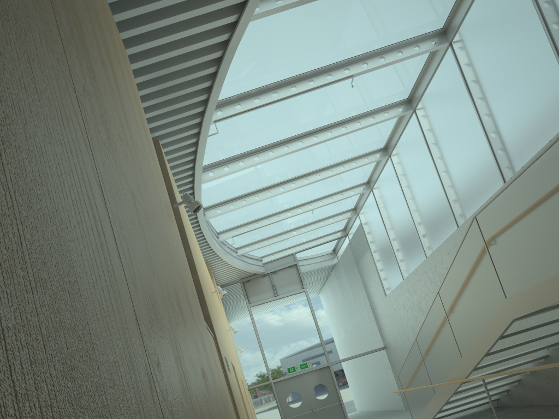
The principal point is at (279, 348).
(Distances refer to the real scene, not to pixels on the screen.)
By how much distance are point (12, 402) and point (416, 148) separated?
33.9ft

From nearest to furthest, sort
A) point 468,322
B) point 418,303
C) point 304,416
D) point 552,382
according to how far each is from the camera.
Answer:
point 468,322, point 552,382, point 418,303, point 304,416

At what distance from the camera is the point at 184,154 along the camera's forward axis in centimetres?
720

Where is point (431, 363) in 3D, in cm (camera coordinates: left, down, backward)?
(-254, 26, -776)

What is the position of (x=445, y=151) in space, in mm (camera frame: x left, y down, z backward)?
(-3004, -3571, -8409)

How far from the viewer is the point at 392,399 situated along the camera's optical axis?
49.5 feet

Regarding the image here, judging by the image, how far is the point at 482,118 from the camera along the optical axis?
7122 millimetres

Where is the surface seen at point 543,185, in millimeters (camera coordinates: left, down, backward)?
(-2336, -1441, -4096)

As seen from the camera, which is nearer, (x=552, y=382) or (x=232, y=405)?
(x=232, y=405)

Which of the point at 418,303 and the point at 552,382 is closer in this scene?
the point at 552,382

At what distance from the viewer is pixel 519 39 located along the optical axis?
5949 mm

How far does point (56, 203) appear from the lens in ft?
2.22

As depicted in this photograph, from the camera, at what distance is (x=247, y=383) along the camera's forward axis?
14976mm

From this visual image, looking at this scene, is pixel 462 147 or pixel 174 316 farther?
pixel 462 147

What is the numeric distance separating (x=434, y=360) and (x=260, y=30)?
17.6 feet

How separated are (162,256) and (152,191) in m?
0.56

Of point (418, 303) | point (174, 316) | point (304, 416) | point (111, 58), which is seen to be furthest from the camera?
point (304, 416)

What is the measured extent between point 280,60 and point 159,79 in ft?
6.68

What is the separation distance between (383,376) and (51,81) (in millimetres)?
14882

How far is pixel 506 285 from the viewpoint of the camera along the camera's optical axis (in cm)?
507

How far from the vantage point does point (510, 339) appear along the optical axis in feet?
26.5

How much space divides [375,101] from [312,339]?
794cm

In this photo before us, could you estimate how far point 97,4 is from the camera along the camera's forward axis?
230 centimetres
